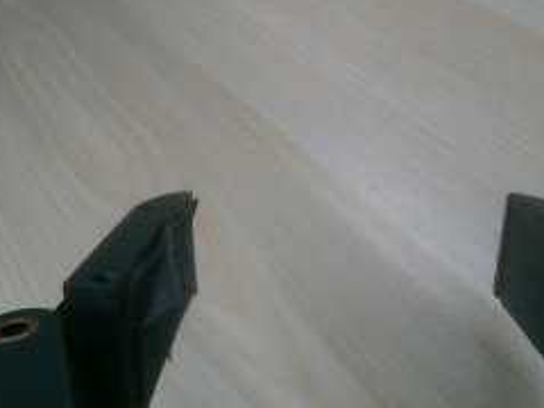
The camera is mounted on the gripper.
### Is the surface at (223, 139) more distant from the camera than 10 centimetres?
(a) No (b) Yes
b

### Would you say the surface at (502, 286) lies more than 20 centimetres from where the camera is?
(a) No (b) Yes
a

### Determine the distance from the surface at (511, 327) to the surface at (223, 139).
(a) 5.2 centimetres (b) 10.7 centimetres
b

### the depth at the surface at (334, 347)?
(a) 23.5 centimetres (b) 13.1 centimetres (c) 7.3 centimetres
b

### Estimate the distance between the camera and the surface at (461, 91).
(a) 15.4 centimetres (b) 4.8 centimetres (c) 2.7 centimetres (d) 8.6 centimetres
a

### Find which of the surface at (64, 132) and the surface at (1, 46) lies farther from the camera.
(a) the surface at (64, 132) (b) the surface at (1, 46)
b

### Please report the distance between the lens and the surface at (511, 327).
(a) 12.0 centimetres (b) 23.8 centimetres
a

